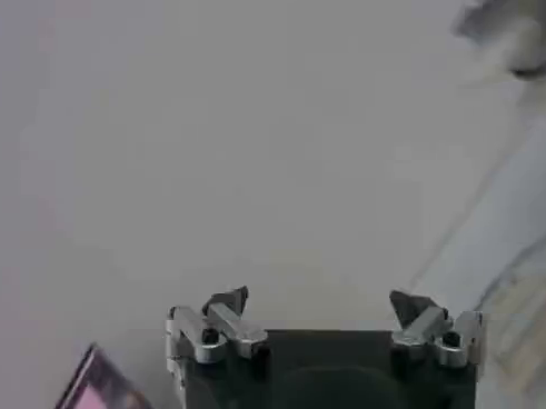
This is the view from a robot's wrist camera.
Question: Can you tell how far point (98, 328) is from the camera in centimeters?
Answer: Around 78.2cm.

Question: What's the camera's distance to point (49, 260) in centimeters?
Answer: Around 77.4cm.

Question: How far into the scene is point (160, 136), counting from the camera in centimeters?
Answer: Around 69.2cm.

